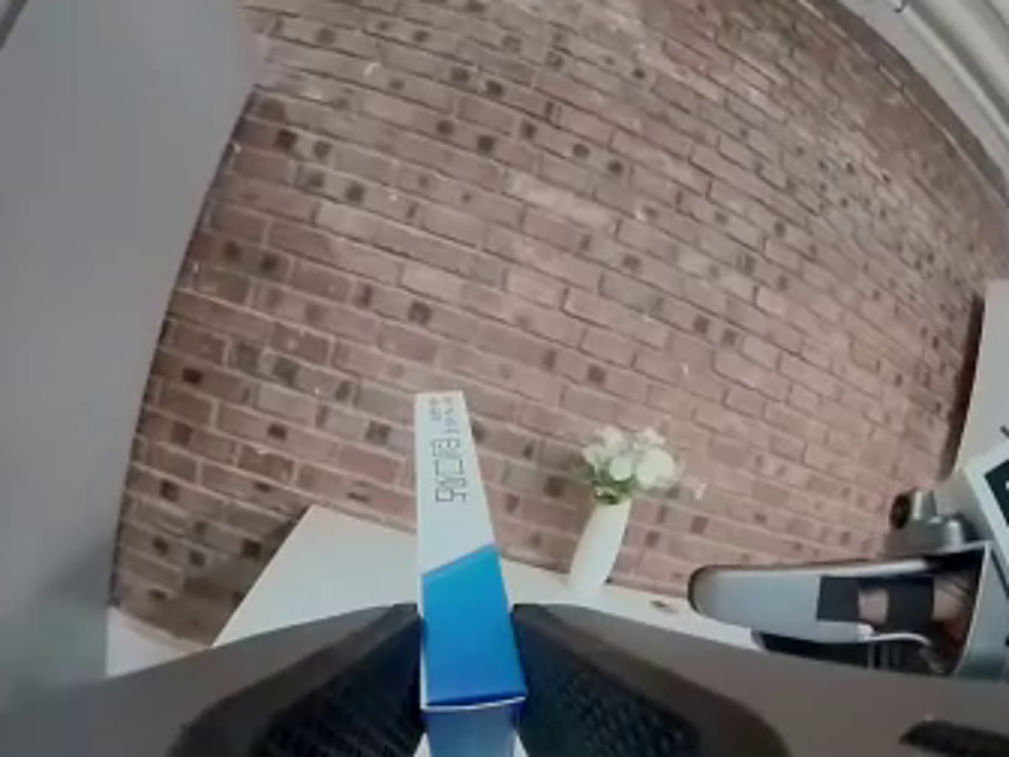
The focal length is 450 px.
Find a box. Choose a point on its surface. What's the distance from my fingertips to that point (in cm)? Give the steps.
Where the fingertips would meet: at (501, 598), depth: about 11.0 cm
Box: at (463, 635), depth: about 10.3 cm
Ahead = object depth - fingertip depth = 10.3 - 11.0 = -0.7 cm
Right of the fingertips: about -1.0 cm
Down from the fingertips: about 0.7 cm
Distance = sqrt(ahead^2 + right^2 + down^2) = sqrt((-0.7)^2 + (-1.0)^2 + 0.7^2) = 1.4 cm
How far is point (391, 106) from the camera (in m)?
0.790
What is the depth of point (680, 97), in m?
0.872
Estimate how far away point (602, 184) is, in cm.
86.1
